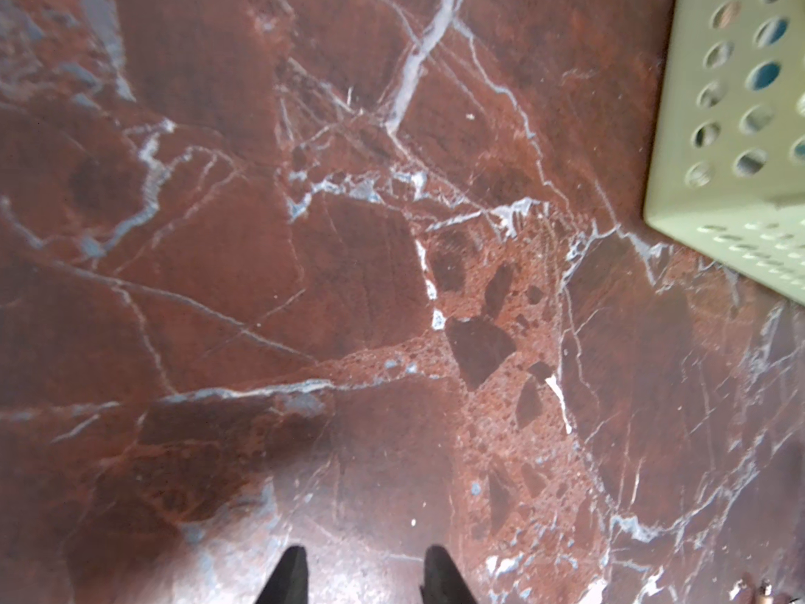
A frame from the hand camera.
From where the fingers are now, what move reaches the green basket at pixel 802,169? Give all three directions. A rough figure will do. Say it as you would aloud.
Six inches to the right, then three inches up, then three inches forward.

